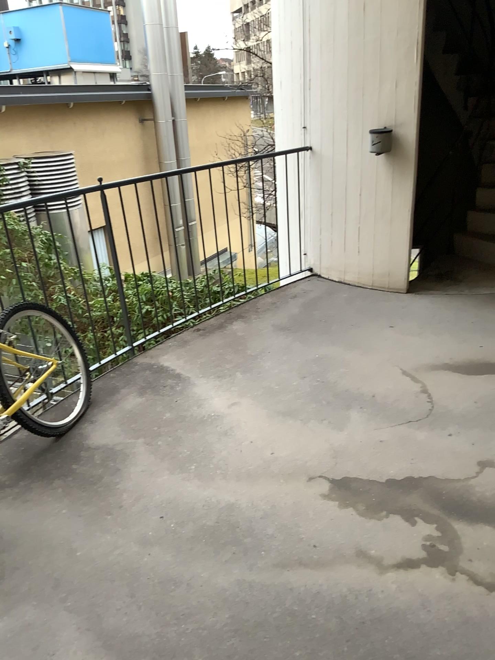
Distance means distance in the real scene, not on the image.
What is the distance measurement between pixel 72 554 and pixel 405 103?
3.33 m

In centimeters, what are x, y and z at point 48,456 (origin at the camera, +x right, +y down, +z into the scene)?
(-86, 58, 239)

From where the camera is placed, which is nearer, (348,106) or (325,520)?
(325,520)

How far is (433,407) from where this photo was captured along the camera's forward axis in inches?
103

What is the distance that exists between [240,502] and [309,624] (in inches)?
22.0

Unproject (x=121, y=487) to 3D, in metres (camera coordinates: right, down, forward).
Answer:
(-0.49, 0.65, 2.17)

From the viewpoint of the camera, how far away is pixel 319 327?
11.7 feet

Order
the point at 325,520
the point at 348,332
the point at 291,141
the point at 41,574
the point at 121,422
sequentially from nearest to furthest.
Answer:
the point at 41,574 → the point at 325,520 → the point at 121,422 → the point at 348,332 → the point at 291,141

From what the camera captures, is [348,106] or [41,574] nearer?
[41,574]

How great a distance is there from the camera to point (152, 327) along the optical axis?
3516 millimetres

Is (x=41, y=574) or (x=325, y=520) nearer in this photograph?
(x=41, y=574)

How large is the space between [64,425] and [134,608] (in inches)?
45.0

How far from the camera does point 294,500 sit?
6.77 feet

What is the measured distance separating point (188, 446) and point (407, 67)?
280cm

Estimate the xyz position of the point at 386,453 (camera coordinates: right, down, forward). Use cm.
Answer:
(59, 55, 231)

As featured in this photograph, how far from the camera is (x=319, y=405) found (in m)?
2.69

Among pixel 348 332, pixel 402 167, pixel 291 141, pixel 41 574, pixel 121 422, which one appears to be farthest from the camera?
pixel 291 141

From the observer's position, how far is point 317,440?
2.41 m

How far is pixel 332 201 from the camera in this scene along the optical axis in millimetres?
4195

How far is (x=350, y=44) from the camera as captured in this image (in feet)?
12.1

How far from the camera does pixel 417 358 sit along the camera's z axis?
3.10 meters

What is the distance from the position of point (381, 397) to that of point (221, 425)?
0.82 meters

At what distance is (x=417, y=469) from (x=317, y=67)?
3.00 meters
